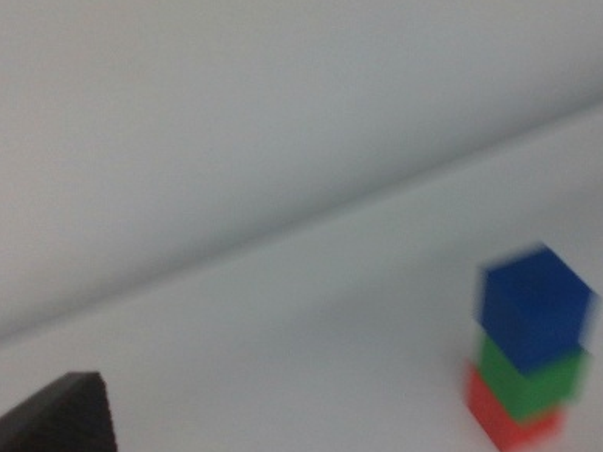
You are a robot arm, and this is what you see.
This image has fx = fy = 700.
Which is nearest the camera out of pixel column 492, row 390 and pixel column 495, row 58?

pixel column 492, row 390

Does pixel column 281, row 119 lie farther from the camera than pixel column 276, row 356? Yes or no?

yes

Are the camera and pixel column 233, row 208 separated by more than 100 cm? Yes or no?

no

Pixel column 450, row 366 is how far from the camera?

54.7 cm

